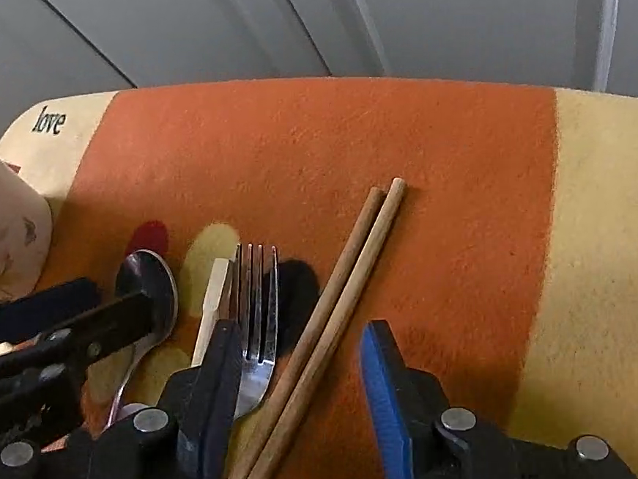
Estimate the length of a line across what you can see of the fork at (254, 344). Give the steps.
True span ~ 6.1 cm
Edge pixels: (254, 245), (254, 408)
Apparent span = 408 - 245 = 163 px
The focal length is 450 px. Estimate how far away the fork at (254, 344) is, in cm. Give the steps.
Depth = focal length * true span / apparent span = 450 * 6.1 / 163 = 16.8 cm
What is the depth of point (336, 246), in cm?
16.8
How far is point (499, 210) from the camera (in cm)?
14.6
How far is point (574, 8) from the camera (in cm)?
35.8
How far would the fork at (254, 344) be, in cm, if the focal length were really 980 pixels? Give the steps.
Depth = focal length * true span / apparent span = 980 * 6.1 / 163 = 36.7 cm
